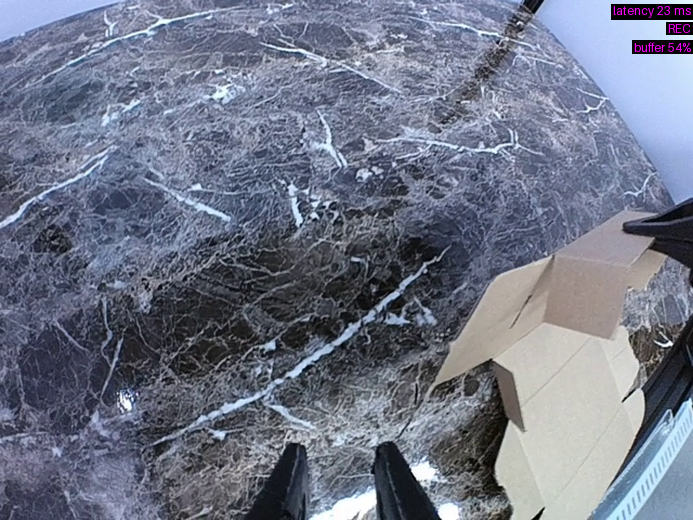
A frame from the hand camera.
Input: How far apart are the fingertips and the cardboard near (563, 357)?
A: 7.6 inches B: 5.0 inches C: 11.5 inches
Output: C
